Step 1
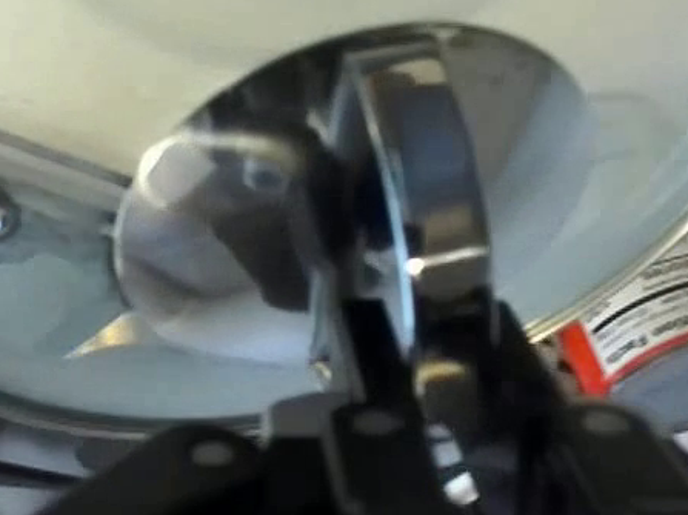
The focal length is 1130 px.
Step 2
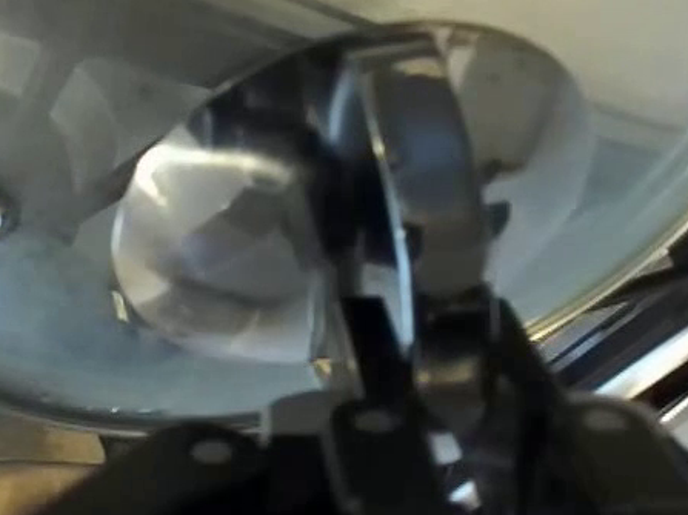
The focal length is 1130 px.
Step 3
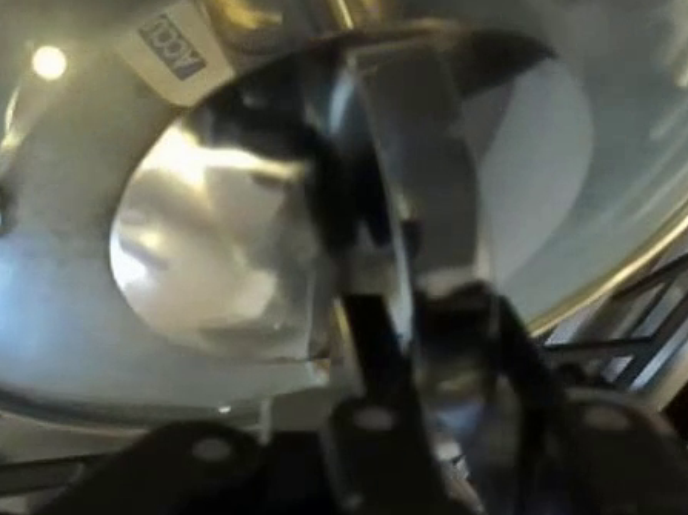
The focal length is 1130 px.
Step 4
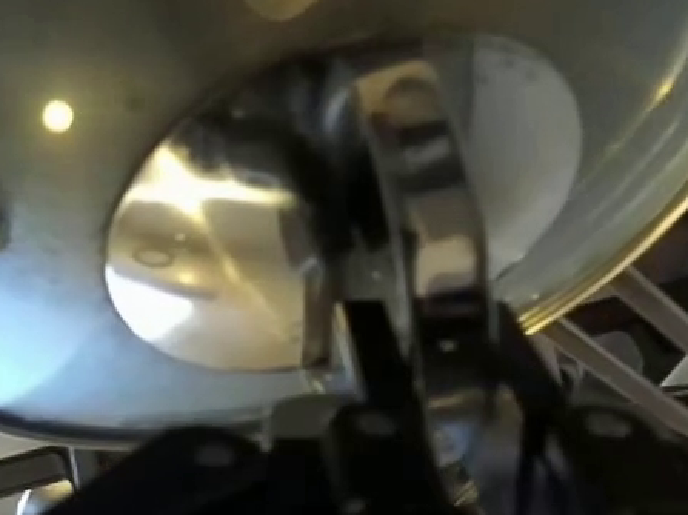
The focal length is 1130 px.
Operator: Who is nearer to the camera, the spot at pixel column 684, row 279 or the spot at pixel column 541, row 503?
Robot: The spot at pixel column 541, row 503
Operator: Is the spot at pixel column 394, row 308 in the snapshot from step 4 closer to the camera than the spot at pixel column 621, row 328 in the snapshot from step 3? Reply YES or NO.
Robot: YES
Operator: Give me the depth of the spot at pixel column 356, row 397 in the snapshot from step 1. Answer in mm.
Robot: 144 mm
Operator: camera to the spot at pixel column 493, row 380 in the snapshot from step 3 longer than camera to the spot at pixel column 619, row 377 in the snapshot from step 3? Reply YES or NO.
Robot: NO
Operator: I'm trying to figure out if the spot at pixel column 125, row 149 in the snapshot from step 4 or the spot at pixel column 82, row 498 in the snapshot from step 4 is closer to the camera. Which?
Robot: The spot at pixel column 82, row 498 in the snapshot from step 4
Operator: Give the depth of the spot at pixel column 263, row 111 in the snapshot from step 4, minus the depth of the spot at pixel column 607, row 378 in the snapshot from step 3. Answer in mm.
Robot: -536 mm
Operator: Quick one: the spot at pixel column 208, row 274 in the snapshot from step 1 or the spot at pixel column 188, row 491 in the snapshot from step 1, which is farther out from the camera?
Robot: The spot at pixel column 208, row 274 in the snapshot from step 1
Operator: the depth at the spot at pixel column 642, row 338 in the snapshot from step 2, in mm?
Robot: 613 mm
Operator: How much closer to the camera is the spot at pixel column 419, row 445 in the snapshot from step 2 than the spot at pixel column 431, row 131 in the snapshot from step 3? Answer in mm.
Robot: 30 mm
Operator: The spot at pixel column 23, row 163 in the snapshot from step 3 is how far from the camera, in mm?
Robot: 177 mm
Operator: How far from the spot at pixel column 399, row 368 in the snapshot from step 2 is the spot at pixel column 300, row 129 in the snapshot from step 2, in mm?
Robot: 46 mm
